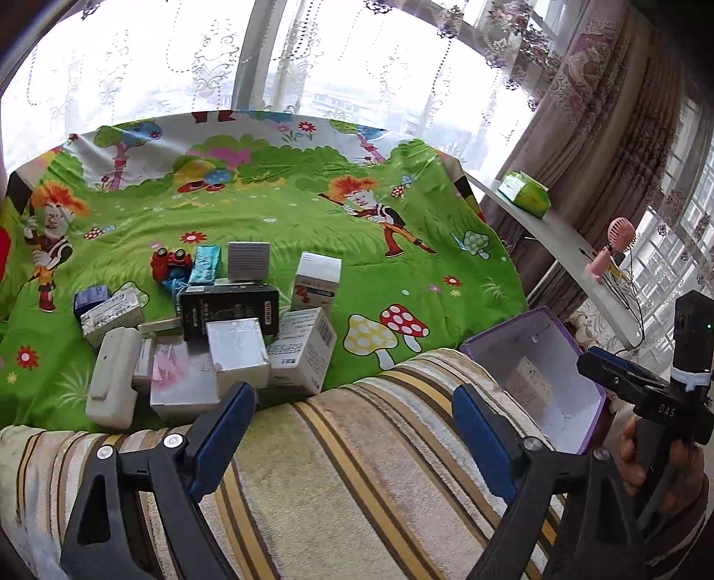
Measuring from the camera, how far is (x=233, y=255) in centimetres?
23.4

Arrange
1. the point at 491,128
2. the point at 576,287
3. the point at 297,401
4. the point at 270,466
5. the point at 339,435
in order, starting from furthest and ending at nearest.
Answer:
the point at 576,287 → the point at 491,128 → the point at 297,401 → the point at 339,435 → the point at 270,466

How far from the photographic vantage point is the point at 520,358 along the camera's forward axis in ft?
1.510

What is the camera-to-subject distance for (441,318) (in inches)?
13.85

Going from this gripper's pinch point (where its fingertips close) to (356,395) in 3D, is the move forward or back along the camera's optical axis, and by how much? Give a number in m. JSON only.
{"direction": "forward", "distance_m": 0.068}

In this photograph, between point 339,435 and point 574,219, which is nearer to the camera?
point 339,435

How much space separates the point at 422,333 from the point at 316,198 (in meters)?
0.331

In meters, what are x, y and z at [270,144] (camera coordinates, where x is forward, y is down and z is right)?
(0.517, -0.367, -0.182)

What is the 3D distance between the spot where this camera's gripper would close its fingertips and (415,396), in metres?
0.081

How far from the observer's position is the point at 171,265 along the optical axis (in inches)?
10.27

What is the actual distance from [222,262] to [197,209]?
0.160 m

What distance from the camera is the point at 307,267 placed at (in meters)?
0.248

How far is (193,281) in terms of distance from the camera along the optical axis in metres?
0.253

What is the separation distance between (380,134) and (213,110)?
0.446m

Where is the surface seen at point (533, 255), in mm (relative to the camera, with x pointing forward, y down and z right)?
(1136, -262, 903)

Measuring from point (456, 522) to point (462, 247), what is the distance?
0.444 meters

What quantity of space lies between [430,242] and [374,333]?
0.870 ft

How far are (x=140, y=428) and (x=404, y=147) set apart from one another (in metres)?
0.704

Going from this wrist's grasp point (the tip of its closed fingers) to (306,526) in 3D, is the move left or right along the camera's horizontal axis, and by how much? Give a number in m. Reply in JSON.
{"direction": "left", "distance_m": 0.022}

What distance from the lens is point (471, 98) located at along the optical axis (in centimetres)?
60.9

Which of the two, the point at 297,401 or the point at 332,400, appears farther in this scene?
the point at 297,401

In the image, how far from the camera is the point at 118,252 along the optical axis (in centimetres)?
27.6

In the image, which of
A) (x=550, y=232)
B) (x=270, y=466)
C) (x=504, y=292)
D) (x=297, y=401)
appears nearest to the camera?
(x=270, y=466)

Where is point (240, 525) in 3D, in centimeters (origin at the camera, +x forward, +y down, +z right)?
(9.6, 10.7, -5.5)

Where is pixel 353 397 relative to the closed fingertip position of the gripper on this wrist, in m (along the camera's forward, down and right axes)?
(0.066, 0.031, 0.001)

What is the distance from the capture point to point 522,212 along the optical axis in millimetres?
589

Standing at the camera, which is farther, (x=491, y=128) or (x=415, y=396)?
(x=491, y=128)
